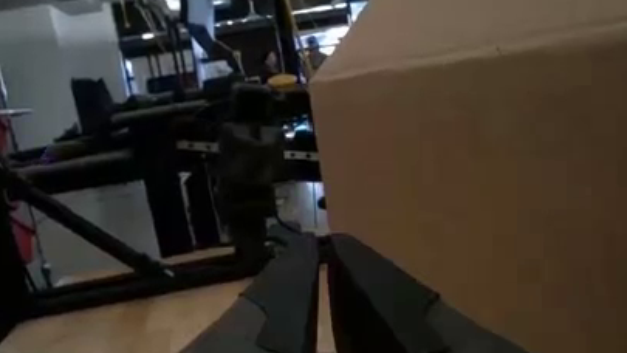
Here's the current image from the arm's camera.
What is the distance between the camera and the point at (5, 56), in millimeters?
Somewhere near 3540 mm.
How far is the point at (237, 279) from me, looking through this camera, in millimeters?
768 mm.
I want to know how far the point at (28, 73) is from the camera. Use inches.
Its depth is about 141.6 in.
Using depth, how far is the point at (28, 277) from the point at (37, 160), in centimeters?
48.6 cm
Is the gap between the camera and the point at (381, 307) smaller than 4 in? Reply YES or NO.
YES
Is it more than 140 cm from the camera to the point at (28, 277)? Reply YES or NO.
NO
